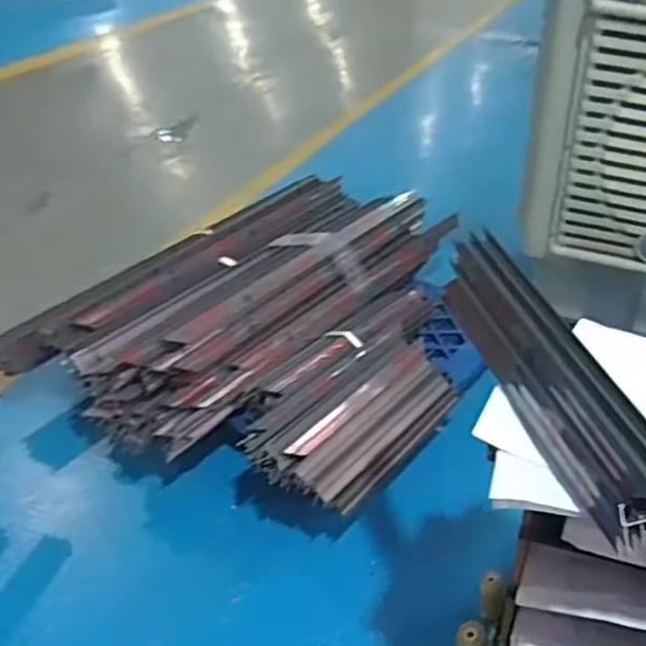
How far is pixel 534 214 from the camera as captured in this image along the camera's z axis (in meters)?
2.102

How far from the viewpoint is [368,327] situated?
2.068m

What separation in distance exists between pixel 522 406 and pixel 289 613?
102.9cm

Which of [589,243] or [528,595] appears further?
[589,243]

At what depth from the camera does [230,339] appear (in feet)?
6.391

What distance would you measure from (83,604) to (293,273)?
1.017 metres

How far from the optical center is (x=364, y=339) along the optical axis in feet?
6.697

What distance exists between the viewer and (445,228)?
8.696 ft

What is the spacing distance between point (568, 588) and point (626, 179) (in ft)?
4.123

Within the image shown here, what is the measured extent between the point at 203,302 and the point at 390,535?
80.1 cm

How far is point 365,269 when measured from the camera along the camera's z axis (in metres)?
2.333

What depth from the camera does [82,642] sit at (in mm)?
1740

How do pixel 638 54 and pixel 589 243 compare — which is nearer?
pixel 638 54

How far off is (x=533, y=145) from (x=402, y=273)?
0.716 m

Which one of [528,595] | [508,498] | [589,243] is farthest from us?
[589,243]

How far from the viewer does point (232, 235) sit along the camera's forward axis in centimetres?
253.5

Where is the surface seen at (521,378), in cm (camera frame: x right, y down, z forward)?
(28.7, 8.0, 96.8)

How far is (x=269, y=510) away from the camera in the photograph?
1872mm

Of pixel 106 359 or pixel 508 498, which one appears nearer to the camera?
pixel 508 498

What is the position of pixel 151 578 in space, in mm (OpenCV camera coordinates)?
(-423, 657, 1822)

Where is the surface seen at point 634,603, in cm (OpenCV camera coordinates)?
(54.1, 48.8, 108.9)

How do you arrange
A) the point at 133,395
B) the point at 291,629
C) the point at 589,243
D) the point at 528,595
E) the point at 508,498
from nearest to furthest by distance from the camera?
the point at 508,498 → the point at 528,595 → the point at 291,629 → the point at 133,395 → the point at 589,243

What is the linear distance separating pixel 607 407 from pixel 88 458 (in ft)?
5.574
